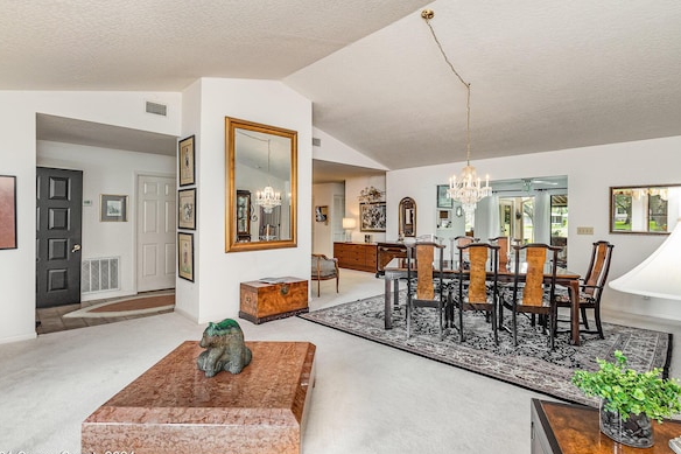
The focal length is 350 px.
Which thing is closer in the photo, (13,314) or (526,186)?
(13,314)

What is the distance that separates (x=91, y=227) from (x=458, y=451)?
240 inches

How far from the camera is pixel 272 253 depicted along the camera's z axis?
16.5 feet

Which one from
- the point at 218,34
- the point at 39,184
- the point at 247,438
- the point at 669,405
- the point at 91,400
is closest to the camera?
the point at 669,405

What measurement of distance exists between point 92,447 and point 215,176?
10.8 ft

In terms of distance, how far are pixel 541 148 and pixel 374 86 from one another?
10.3 ft

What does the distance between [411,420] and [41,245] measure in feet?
18.7

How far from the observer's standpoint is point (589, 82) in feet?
12.7

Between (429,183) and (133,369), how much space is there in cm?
639

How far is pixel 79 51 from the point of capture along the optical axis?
2926mm

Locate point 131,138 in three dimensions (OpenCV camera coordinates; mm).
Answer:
(-2997, -1268, 5061)

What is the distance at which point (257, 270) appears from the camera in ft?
15.9

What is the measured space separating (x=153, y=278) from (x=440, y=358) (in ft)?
17.7

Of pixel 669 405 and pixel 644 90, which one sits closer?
pixel 669 405

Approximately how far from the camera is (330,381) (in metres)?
2.82

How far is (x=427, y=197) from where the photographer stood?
307 inches

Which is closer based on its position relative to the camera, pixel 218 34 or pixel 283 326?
pixel 218 34

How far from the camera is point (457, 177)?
7.10 m

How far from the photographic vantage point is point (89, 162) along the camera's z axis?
5640mm

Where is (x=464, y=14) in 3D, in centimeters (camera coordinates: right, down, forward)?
(116, -197, 328)

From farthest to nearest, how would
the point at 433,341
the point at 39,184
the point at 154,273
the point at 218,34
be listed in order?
the point at 154,273, the point at 39,184, the point at 433,341, the point at 218,34

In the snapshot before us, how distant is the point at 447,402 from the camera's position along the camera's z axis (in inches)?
98.2

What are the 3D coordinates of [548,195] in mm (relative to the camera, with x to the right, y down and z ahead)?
(4056, -611, 6815)
